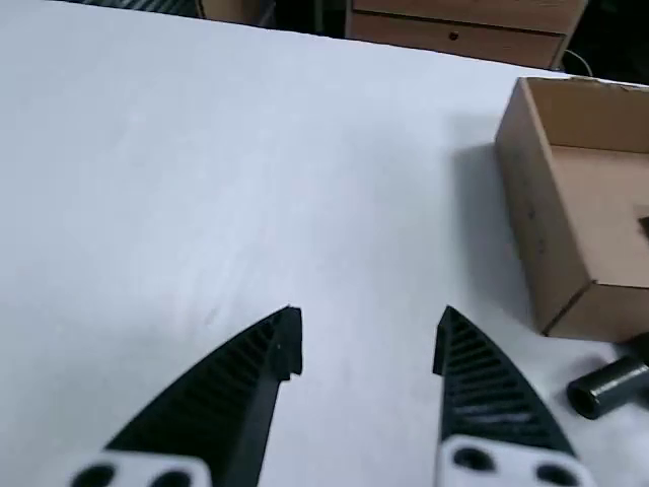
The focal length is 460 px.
Range to the surface at (597, 333)? [centimeters] approximately 22.2 centimeters
Find the distance between the surface at (490, 255) and the camera. [centimeters] approximately 25.8 centimeters
Can you tell how far the surface at (60, 41) is from the camera? [centimeters] approximately 33.7 centimeters
Which one's further back, the surface at (439, 134) or the surface at (398, 295)? the surface at (439, 134)
distance from the surface at (444, 197) to the surface at (597, 333)? [centimeters] approximately 10.8 centimeters
From this vantage point, how far off is the surface at (302, 293)? [centimeters] approximately 23.5 centimeters
does the camera sit more than 50 centimeters from the surface at (444, 197) no
